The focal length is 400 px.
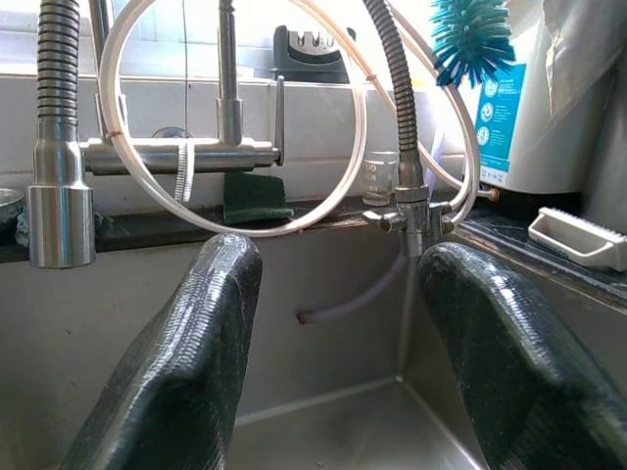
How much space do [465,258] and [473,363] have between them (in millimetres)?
22

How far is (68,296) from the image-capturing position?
1.082ft

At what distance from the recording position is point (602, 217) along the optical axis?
356mm

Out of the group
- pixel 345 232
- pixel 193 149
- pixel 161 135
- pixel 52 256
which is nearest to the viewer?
pixel 52 256

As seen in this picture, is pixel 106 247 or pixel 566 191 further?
pixel 566 191

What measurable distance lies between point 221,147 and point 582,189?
0.349 meters

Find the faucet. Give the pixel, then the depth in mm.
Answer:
[227, 109], 346 mm

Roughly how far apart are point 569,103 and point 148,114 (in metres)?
0.379

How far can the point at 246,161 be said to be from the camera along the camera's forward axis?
1.198 ft

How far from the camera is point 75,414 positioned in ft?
1.211

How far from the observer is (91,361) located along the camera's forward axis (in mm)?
358

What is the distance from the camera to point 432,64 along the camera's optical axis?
298 millimetres

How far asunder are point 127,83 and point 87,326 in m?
0.216

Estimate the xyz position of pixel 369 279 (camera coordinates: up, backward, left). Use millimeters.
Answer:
(-51, -443, -60)

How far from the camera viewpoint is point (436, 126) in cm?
46.1

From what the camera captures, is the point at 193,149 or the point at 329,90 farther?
the point at 329,90

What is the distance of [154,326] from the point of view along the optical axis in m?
0.064

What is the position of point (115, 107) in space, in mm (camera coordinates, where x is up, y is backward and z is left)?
(99, -305, 157)
